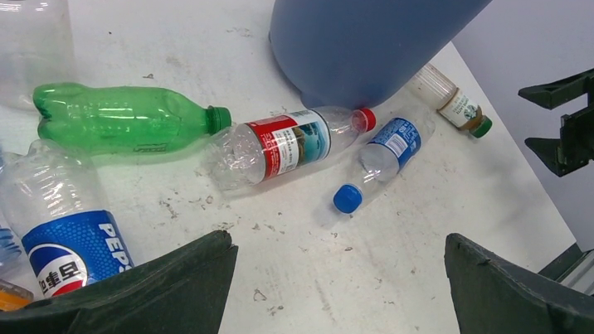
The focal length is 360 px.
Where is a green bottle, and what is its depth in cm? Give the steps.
Location: (123, 119)
Opposite edges: (129, 153), (133, 87)
Span in pixels = √((133 - 129)² + (153 - 87)²) = 66 px
Physical span ≈ 6.0 cm
Depth = focal length × physical span / span in pixels = 360 × 6.0 / 66 = 32.7 cm
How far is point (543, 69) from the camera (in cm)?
73.0
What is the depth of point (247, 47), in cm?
48.9
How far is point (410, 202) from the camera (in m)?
0.518
